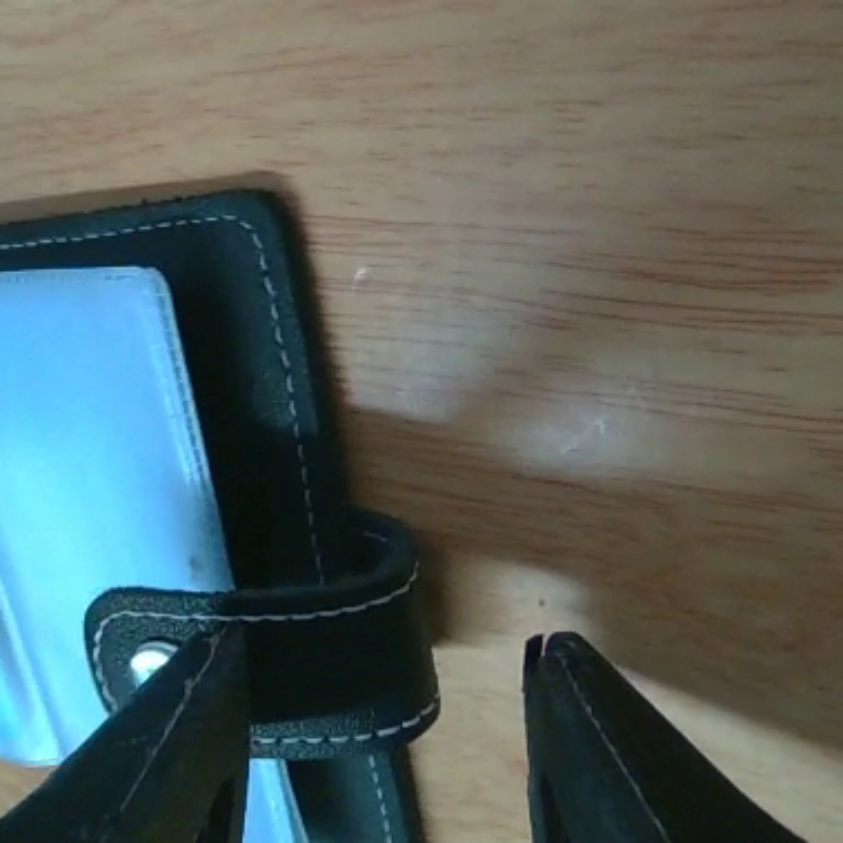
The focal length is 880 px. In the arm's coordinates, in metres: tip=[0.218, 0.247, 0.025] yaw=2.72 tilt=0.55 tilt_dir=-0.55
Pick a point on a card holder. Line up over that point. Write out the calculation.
Card holder: pixel (339, 668)
Where the gripper would land: (386, 677)
Gap right in the picture: about -0.004 m
Gap up in the picture: about 0.000 m
Picture right, in the arm's axes = (cos(yaw), sin(yaw)) = (cos(2.72), sin(2.72)) = (-0.912, 0.409)
Picture up, in the arm's axes = (-sin(yaw), cos(yaw)) = (-0.409, -0.912)
Move = gap right * picture right + gap up * picture up = -0.004 * (-0.912, 0.409) + 0.000 * (-0.409, -0.912) = (0.004, -0.002) m
Target = tip + move = (0.218, 0.247) + (0.004, -0.002) = (0.222, 0.245) m
Distance to move = sqrt(0.004^2 + (-0.002)^2) = 0.004 m
Lined up before moving (within 0.02 m)? 0.004 < 0.02, so yes
